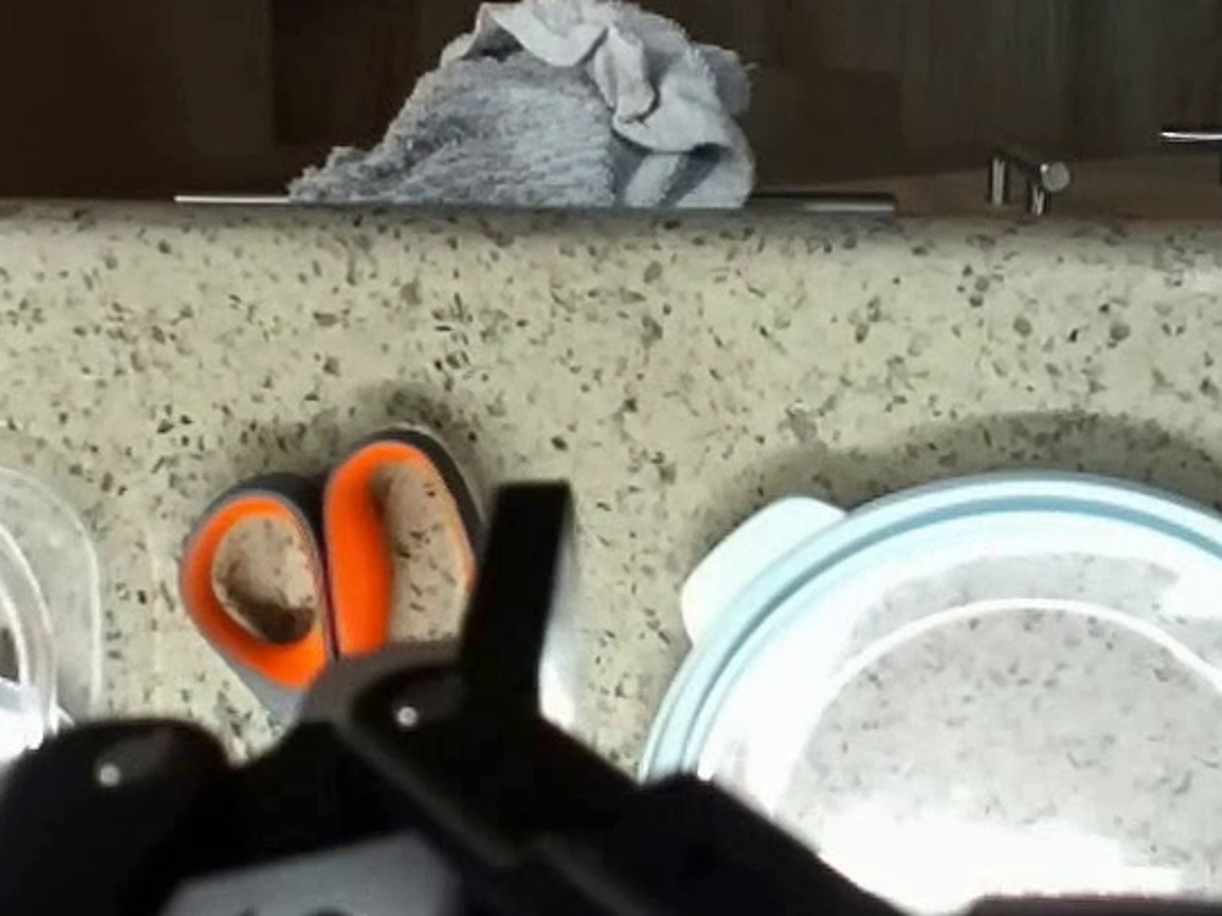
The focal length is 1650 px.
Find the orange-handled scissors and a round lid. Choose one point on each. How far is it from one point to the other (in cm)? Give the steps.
Orange-handled scissors: at (327, 518), depth ≈ 38.0 cm
Round lid: at (1029, 687), depth ≈ 39.1 cm
Offset in the image plane ≈ 16.9 cm
Depth offset = 39.1 − 38.0 = 1.1 cm
Straight-line distance = √(offset in the image plane² + depth offset²) = √(16.9² + 1.1²) = 16.9 cm
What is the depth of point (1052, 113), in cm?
119.9
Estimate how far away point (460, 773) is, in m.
0.11
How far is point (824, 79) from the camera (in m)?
1.20
